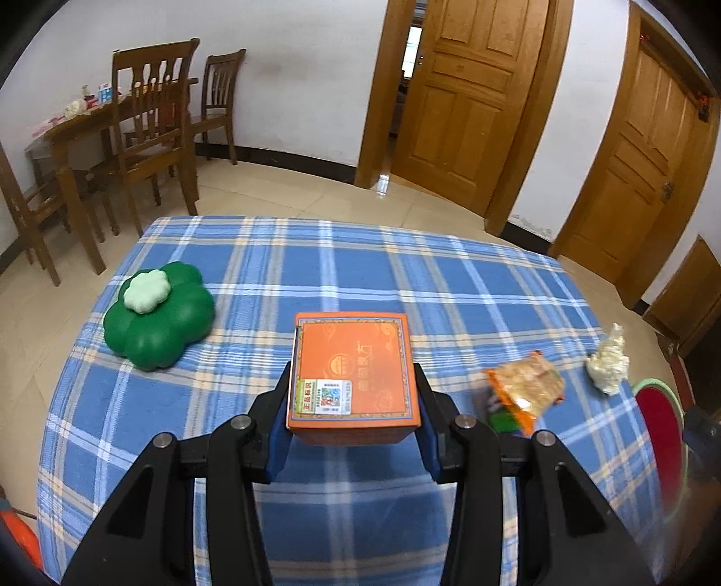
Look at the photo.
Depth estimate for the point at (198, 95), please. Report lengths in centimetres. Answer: 147.1 centimetres
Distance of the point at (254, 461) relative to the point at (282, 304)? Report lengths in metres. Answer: 0.157 metres
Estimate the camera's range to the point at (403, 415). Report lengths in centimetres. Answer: 8.3 centimetres
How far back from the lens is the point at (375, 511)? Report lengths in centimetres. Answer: 11.8 centimetres
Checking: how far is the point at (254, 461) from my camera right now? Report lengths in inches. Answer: 2.5 inches
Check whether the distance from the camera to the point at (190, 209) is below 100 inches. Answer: yes
